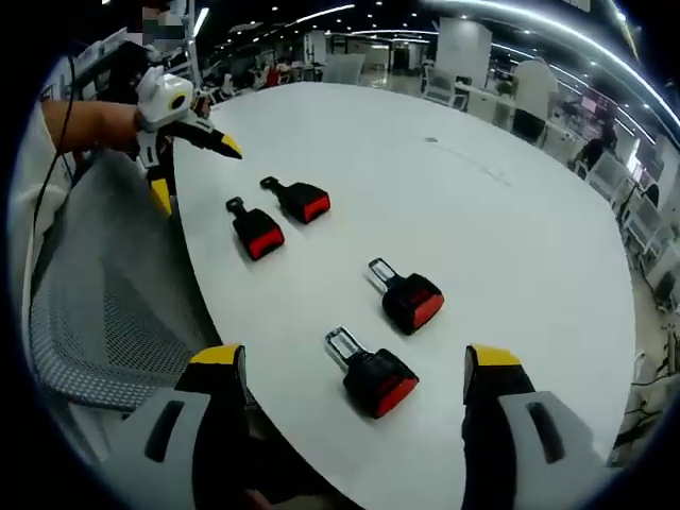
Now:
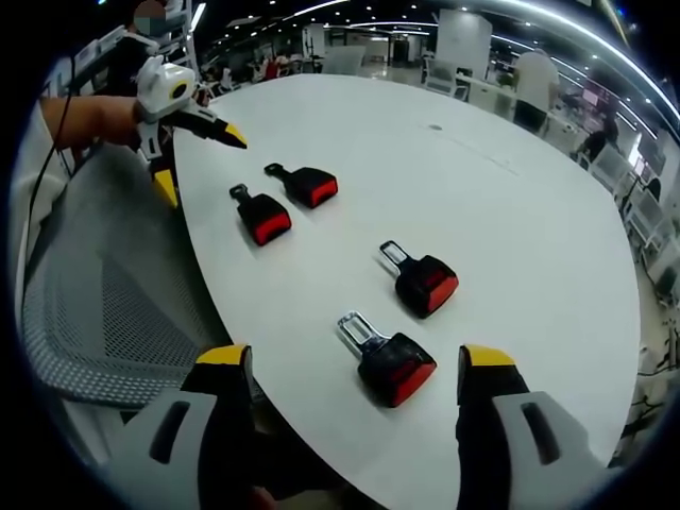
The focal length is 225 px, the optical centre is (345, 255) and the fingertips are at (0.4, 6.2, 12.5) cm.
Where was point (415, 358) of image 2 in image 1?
[398, 373]
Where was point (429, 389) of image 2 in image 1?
[412, 402]
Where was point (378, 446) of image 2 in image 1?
[363, 455]
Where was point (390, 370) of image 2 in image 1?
[374, 383]
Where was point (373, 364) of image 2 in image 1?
[358, 377]
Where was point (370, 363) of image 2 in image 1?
[355, 376]
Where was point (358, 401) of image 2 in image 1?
[344, 411]
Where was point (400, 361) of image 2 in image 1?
[383, 375]
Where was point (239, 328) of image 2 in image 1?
[233, 336]
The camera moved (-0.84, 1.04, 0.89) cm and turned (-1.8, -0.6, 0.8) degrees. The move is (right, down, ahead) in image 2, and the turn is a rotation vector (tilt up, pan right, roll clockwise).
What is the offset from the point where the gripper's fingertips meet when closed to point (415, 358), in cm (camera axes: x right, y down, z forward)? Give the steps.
Same point in image 1: (398, 373)
Lens distortion: too large to triangulate
Estimated depth ≈ 15.6 cm
Right of the camera ≈ 5.5 cm
Down from the camera ≈ 8.0 cm
From the fingertips = (right, down, depth) - fingertips = (5.5, 8.0, 15.6) - (0.4, 6.2, 12.5) = (5.1, 1.8, 3.1) cm
Between the fingers? no
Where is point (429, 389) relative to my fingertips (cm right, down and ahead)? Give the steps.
Same point in image 1: (412, 402)
Lens distortion: too large to triangulate
Estimated depth ≈ 16.3 cm
Right of the camera ≈ 7.5 cm
Down from the camera ≈ 11.9 cm
From the fingertips = (right, down, depth) - fingertips = (7.5, 11.9, 16.3) - (0.4, 6.2, 12.5) = (7.1, 5.7, 3.8) cm
Between the fingers? no
